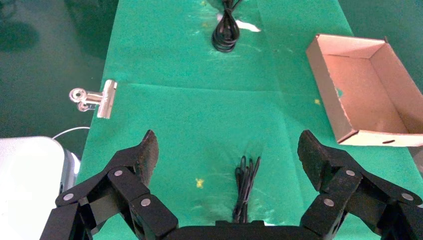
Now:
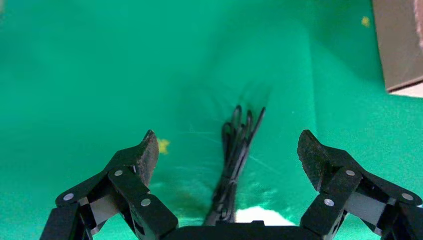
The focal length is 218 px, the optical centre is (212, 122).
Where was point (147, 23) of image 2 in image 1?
[186, 112]
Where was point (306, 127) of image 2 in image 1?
[288, 168]
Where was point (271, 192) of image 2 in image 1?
[271, 212]
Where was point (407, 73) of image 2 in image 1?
[343, 131]
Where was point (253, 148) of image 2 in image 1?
[255, 182]
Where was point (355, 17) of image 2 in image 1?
[310, 99]
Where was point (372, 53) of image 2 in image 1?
[324, 119]
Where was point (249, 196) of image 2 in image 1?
[256, 214]
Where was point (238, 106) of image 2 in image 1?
[243, 156]
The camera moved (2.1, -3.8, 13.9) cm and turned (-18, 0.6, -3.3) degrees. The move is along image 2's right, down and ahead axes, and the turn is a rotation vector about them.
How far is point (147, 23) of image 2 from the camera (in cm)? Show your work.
In image 1: (186, 112)
Lens distortion: small
With the camera's turn undone = (186, 112) rotated by (18, -0.6, 3.3) degrees = (185, 38)
Parallax in x = 185 - 147 = 38 px
Pixels from centre = 185 - 212 = -27 px
Depth = (focal length × move right - pixels from centre × move ahead) / parallax = (218 × 2.1 - (-27) × 13.9) / 38 = (457.8 - (-375.3)) / 38 = 833.1 / 38 = 21.9 cm
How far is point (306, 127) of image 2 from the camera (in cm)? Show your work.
In image 1: (288, 168)
Lens distortion: small
With the camera's turn undone = (288, 168) rotated by (18, -0.6, 3.3) degrees = (283, 103)
Parallax in y = 103 - 127 = -24 px
Pixels from centre = 103 - 122 = -19 px
Depth = (focal length × move down - pixels from centre × move ahead) / parallax = (218 × (-3.8) - (-19) × 13.9) / (-24) = (-828.4 - (-264.1)) / (-24) = -564.3 / (-24) = 23.5 cm
